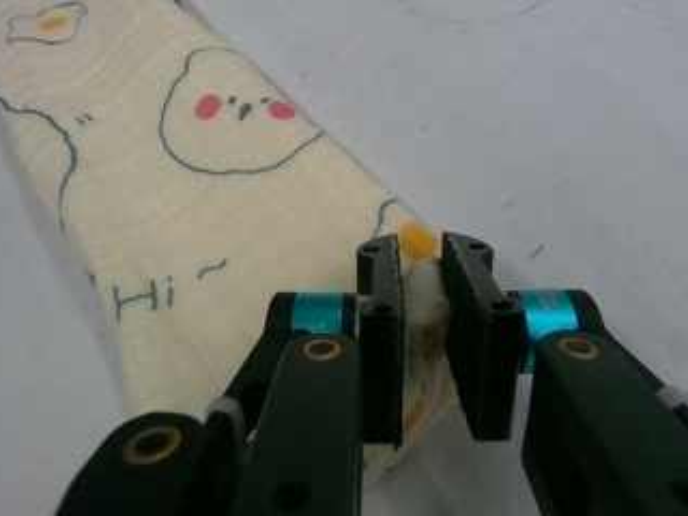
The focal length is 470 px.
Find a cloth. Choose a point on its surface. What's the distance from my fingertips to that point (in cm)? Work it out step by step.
Where the fingertips would meet: at (408, 284), depth ≈ 11.2 cm
Cloth: at (216, 207), depth ≈ 12.4 cm
Ahead = object depth − fingertip depth = 12.4 − 11.2 = 1.2 cm
Right of the fingertips ≈ -5.0 cm
Down from the fingertips ≈ -2.0 cm
Straight-line distance = √(ahead² + right² + down²) = √(1.2² + (-5.0)² + (-2.0)²) = 5.5 cm
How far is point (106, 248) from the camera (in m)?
0.13
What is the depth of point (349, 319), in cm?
8.0
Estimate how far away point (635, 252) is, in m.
0.11
